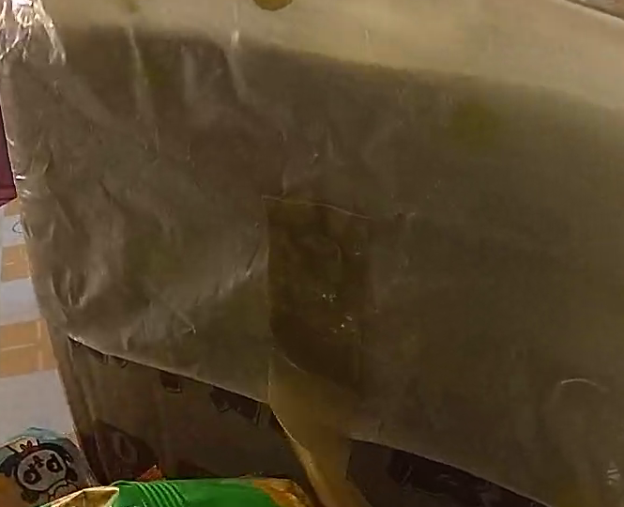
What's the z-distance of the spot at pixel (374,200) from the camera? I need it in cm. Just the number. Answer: 17.2
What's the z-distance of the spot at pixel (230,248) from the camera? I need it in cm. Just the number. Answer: 19.8
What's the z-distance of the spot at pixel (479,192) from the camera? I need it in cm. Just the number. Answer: 15.9
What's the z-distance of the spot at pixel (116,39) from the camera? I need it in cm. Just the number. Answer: 18.1
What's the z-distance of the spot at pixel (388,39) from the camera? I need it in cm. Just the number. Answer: 15.1
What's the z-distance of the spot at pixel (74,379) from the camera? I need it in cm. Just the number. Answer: 26.9
